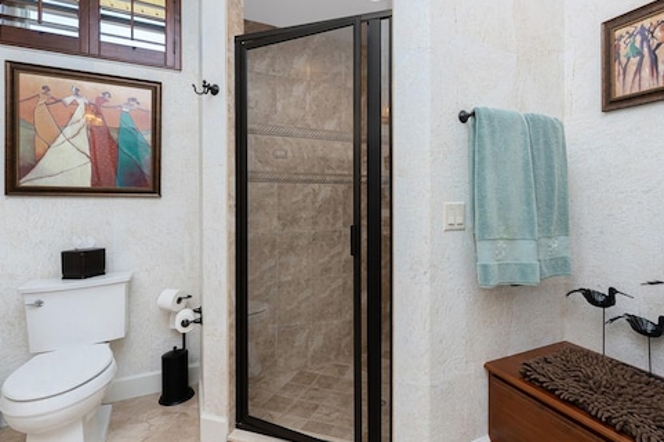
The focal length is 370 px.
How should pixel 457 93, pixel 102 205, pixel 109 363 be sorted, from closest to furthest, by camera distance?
pixel 457 93, pixel 109 363, pixel 102 205

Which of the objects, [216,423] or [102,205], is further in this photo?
[102,205]

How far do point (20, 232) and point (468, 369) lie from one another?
2.37 m

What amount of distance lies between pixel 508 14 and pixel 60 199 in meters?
2.51

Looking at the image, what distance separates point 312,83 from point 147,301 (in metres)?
1.65

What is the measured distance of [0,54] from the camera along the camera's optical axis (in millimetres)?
2039

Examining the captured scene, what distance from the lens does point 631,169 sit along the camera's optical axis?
1.45m

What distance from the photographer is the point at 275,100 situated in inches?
71.4

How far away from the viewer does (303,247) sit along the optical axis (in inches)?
73.8

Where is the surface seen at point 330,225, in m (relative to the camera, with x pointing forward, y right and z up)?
(1.79, 0.00, -0.02)

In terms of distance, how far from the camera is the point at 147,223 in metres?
2.35

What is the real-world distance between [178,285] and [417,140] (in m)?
1.78

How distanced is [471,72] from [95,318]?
224 cm

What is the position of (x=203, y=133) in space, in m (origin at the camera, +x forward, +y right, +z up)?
(1.84, -0.61, 0.44)

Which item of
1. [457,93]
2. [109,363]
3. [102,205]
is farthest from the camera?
[102,205]

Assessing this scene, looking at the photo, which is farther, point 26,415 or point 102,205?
point 102,205

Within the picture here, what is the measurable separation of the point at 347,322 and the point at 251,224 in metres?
0.67

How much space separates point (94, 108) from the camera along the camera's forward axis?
2.19m

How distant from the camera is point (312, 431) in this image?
181 centimetres

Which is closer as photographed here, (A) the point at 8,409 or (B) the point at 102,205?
(A) the point at 8,409

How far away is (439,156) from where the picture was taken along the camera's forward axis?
1425 mm

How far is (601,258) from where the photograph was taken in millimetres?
1596

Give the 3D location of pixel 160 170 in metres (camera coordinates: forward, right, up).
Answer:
(2.34, -1.02, 0.32)
